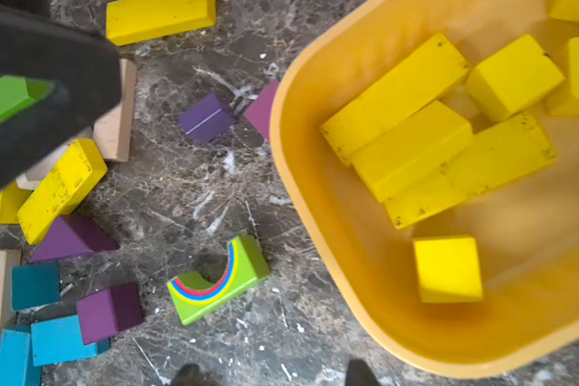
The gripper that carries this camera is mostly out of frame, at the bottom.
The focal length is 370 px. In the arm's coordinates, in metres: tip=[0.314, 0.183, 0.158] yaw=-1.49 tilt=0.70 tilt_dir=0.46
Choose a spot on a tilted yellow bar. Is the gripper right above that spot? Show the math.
Tilted yellow bar: at (61, 189)
Going straight down, the gripper lands at: (343, 298)
Offset right in the picture ≈ -0.207 m
Offset up in the picture ≈ 0.067 m
Picture right, in the arm's axes = (cos(yaw), sin(yaw)) = (cos(-1.49), sin(-1.49)) = (0.081, -0.997)
Picture up, in the arm's axes = (-sin(yaw), cos(yaw)) = (0.997, 0.081)
Move = offset right × picture right + offset up × picture up = -0.207 × (0.081, -0.997) + 0.067 × (0.997, 0.081) = (0.050, 0.212) m
Target = tip + move = (0.314, 0.183) + (0.050, 0.212) = (0.364, 0.395) m
Length of the move = √(0.050² + 0.212²) = 0.218 m
Lined up (within 0.02 m)? 0.218 ≥ 0.02, so no
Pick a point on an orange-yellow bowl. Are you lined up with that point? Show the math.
Orange-yellow bowl: at (459, 366)
Going straight down, the gripper lands at: (343, 298)
Offset right in the picture ≈ 0.055 m
Offset up in the picture ≈ -0.014 m
Picture right, in the arm's axes = (cos(yaw), sin(yaw)) = (cos(-1.49), sin(-1.49)) = (0.081, -0.997)
Picture up, in the arm's axes = (-sin(yaw), cos(yaw)) = (0.997, 0.081)
Move = offset right × picture right + offset up × picture up = 0.055 × (0.081, -0.997) + (-0.014) × (0.997, 0.081) = (-0.010, -0.056) m
Target = tip + move = (0.314, 0.183) + (-0.010, -0.056) = (0.304, 0.127) m
Length of the move = √((-0.010)² + (-0.056)²) = 0.057 m
Lined up (within 0.02 m)? 0.057 ≥ 0.02, so no
